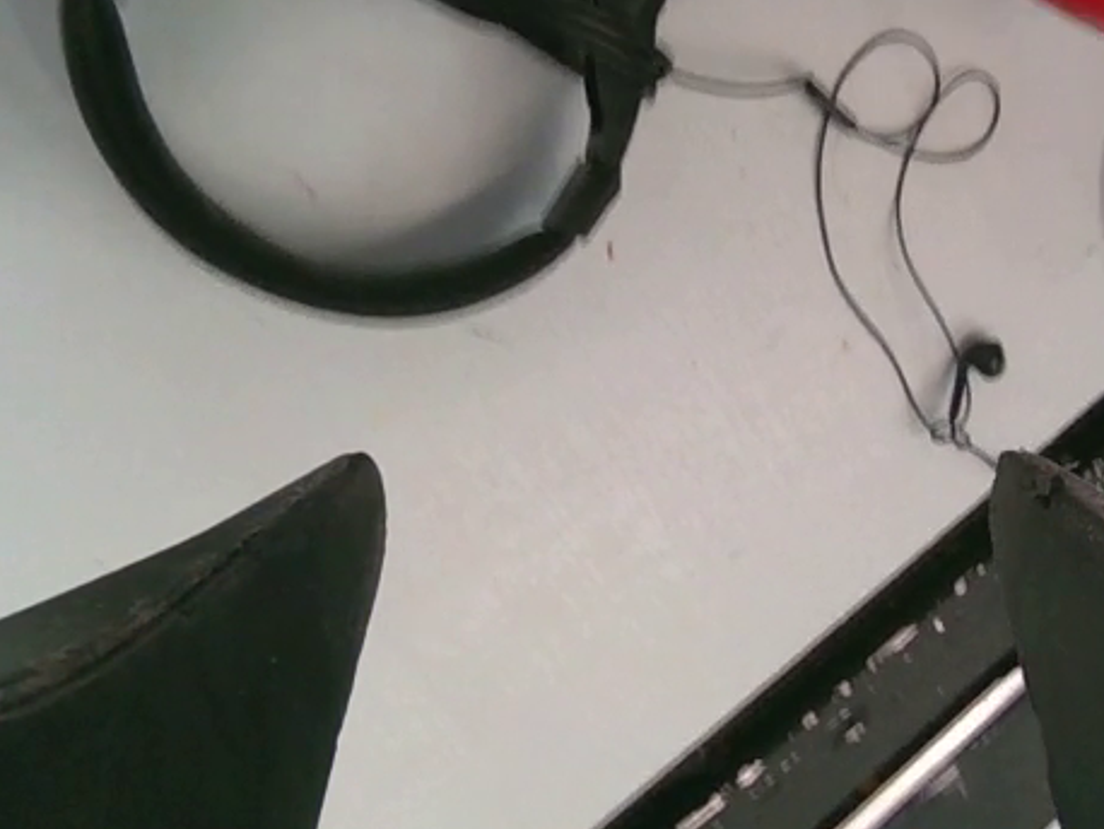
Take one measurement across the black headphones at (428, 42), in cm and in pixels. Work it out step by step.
Real size ~ 15.4 cm
Edge pixels: (63, 42), (654, 42)
Size in the image = 654 - 63 = 591 px
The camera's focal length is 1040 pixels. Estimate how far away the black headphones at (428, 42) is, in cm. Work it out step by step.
Depth = focal length * real size / size in the image = 1040 * 15.4 / 591 = 27.1 cm
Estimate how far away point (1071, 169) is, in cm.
41.9
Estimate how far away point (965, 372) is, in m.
0.404
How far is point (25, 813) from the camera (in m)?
0.069
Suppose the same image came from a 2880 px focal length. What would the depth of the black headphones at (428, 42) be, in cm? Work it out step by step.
Depth = focal length * real size / size in the image = 2880 * 15.4 / 591 = 75.0 cm
